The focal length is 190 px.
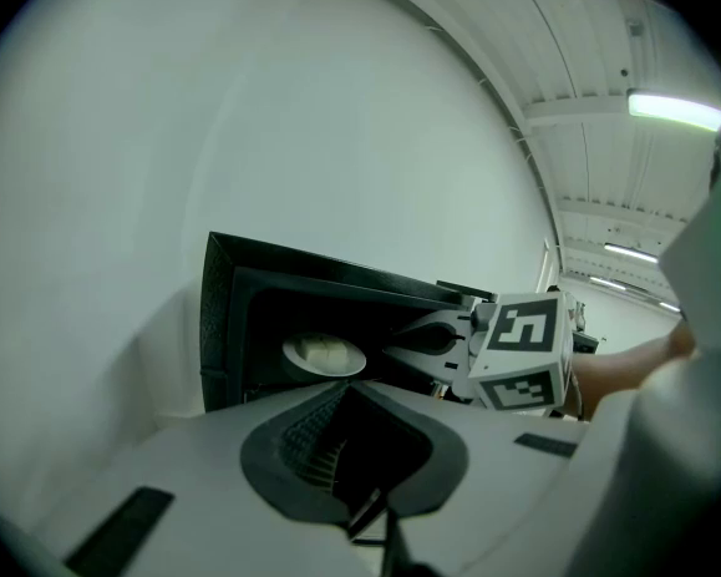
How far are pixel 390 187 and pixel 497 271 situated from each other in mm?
1265

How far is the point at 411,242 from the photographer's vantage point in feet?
2.693

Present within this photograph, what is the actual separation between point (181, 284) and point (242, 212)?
28.1 cm

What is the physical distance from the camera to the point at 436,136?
0.767m

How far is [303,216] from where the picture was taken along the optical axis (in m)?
0.564

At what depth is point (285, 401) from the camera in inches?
2.98

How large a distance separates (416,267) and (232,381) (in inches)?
33.57

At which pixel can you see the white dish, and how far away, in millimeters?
[321,353], 287 millimeters

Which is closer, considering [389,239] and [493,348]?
[493,348]

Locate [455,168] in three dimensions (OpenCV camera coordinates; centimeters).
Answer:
(52.4, -65.4, 87.7)

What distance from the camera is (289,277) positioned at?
13.5cm

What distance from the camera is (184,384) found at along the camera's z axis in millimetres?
454

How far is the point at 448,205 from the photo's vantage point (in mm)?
903

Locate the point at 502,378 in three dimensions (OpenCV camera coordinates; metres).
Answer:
(0.108, 0.067, 0.116)

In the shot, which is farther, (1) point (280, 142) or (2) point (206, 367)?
(1) point (280, 142)

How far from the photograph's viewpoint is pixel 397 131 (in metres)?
0.659

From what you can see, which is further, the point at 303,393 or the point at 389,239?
the point at 389,239

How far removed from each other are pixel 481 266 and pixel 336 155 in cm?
117.9
